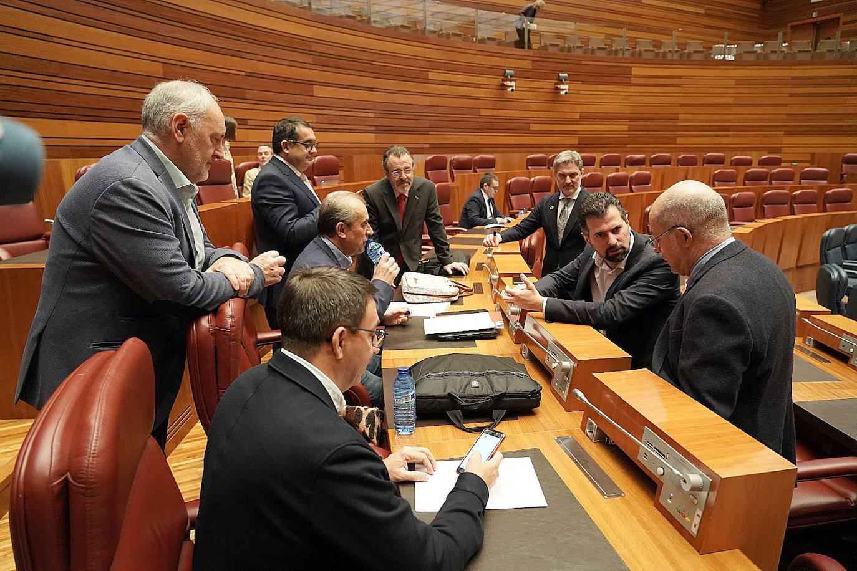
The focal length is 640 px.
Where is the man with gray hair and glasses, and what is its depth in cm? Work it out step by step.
Location: (139, 254)
Endpoints: (38, 407), (206, 89)
Apparent size = √((206 − 38)² + (407 − 89)²) = 360 px
Actual size ≈ 95.8 cm
Depth = focal length × actual size ÷ apparent size = 640 × 95.8 ÷ 360 = 170.3 cm
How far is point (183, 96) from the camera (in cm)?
182.3
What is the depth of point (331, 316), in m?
1.432
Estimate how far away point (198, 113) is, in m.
1.850
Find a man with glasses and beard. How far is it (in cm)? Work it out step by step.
Location: (609, 282)
Endpoints: (577, 215), (657, 338)
Apparent size = √((657 − 577)² + (338 − 215)²) = 147 px
Actual size ≈ 58.6 cm
Depth = focal length × actual size ÷ apparent size = 640 × 58.6 ÷ 147 = 255.1 cm
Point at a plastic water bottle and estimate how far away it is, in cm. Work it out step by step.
Location: (403, 401)
Endpoints: (403, 366), (405, 433)
Apparent size = √((405 − 403)² + (433 − 366)²) = 67 px
Actual size ≈ 19.2 cm
Depth = focal length × actual size ÷ apparent size = 640 × 19.2 ÷ 67 = 183.4 cm
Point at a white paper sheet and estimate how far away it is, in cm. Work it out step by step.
Location: (499, 494)
Endpoints: (414, 490), (541, 485)
Apparent size = √((541 − 414)² + (490 − 485)²) = 127 px
Actual size ≈ 31.3 cm
Depth = focal length × actual size ÷ apparent size = 640 × 31.3 ÷ 127 = 157.7 cm
